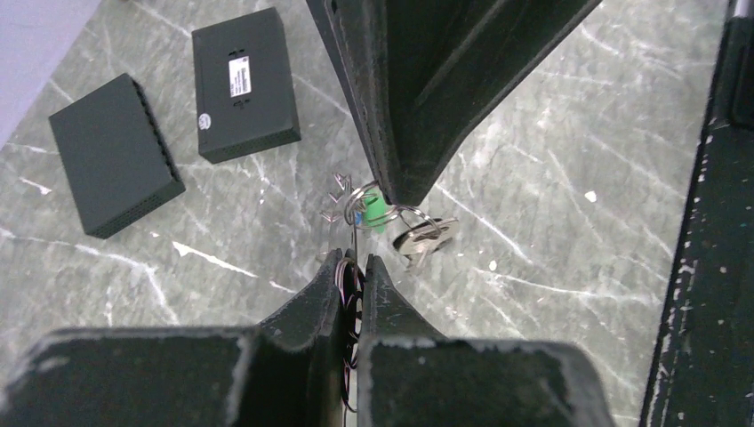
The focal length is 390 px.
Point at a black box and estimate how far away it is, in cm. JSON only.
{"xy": [124, 180], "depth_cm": 38.4}
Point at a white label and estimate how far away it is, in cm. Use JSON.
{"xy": [239, 64], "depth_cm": 40.4}
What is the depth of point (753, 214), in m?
0.309
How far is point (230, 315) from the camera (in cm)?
35.2
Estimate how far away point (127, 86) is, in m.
0.419
